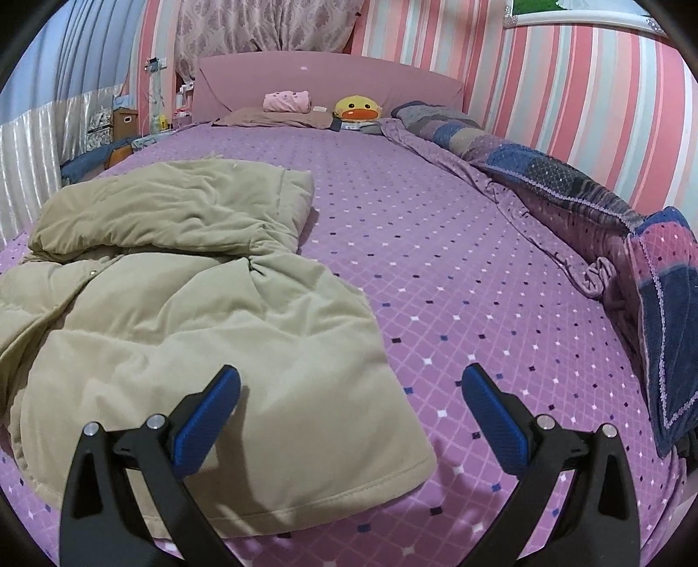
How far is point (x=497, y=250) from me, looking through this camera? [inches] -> 17
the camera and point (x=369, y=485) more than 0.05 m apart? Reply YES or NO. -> YES
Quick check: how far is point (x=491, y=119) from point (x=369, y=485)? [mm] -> 1875
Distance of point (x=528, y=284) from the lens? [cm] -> 37
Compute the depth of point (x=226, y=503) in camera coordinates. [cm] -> 9
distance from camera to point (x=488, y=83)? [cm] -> 122
